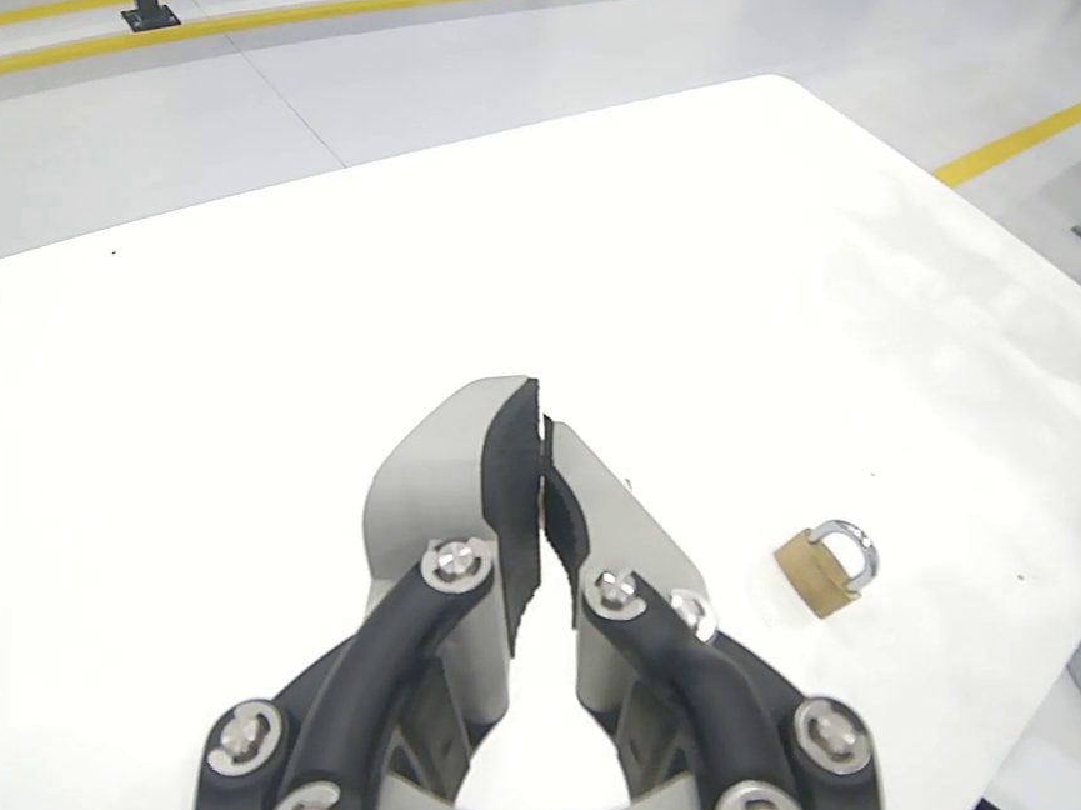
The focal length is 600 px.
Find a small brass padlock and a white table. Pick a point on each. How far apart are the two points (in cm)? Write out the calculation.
Small brass padlock: pixel (825, 570), depth ≈ 32.3 cm
White table: pixel (180, 370), depth ≈ 35.3 cm
Gap in the image plane ≈ 39.0 cm
Depth gap = 35.3 - 32.3 = 3.0 cm
Distance = √(gap in the image plane² + depth gap²) = √(39.0² + 3.0²) = 39.1 cm
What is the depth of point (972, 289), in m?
0.55
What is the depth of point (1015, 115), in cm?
249.8
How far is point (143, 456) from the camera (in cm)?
32.0
